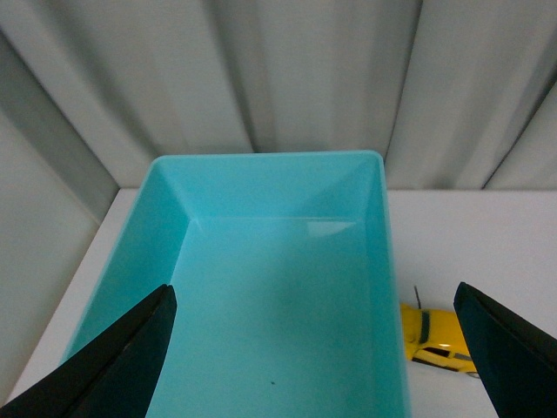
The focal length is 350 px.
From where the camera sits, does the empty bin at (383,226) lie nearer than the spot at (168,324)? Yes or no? No.
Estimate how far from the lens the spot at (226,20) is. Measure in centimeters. 28.6 cm.
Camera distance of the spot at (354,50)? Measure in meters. 0.290 m.
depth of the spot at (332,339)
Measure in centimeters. 33.2 cm.
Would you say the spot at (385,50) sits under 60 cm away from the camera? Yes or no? Yes.
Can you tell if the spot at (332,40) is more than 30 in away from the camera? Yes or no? No.
